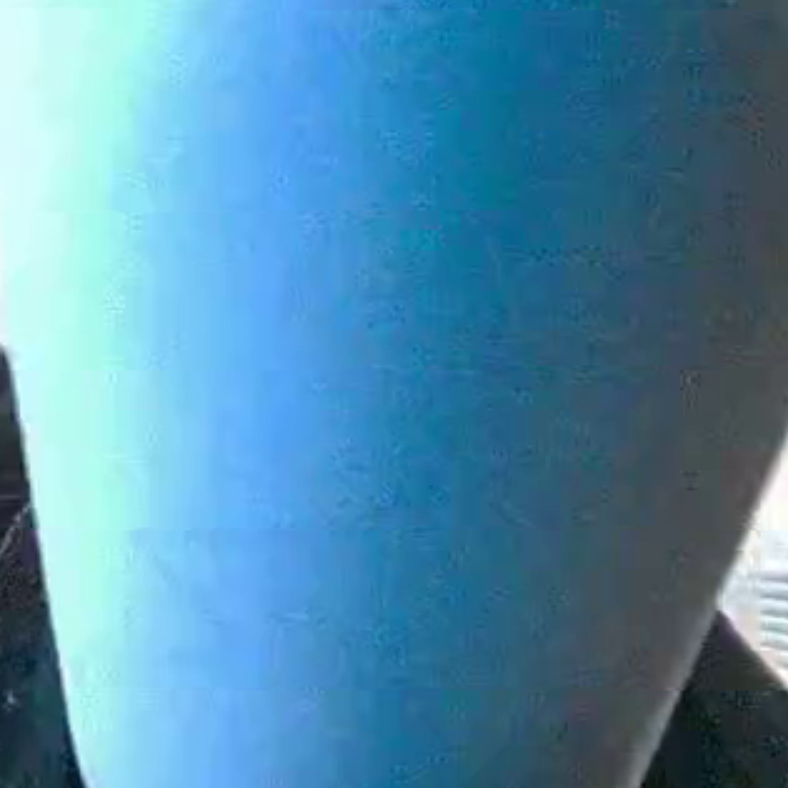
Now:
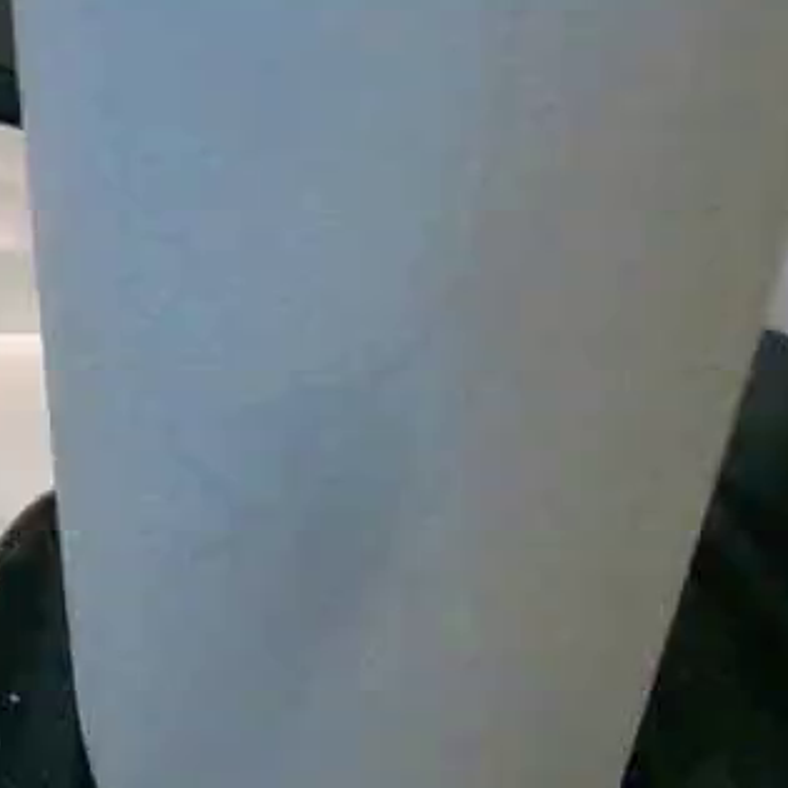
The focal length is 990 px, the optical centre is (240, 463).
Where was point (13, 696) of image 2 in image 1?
on the gripper
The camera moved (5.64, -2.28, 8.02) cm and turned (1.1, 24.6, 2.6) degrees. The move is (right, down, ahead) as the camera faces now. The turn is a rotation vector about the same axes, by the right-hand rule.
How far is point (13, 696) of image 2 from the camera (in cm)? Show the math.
Same point in image 1: it moves with the camera, so can't triangulate
Estimated depth ≈ 7.0 cm
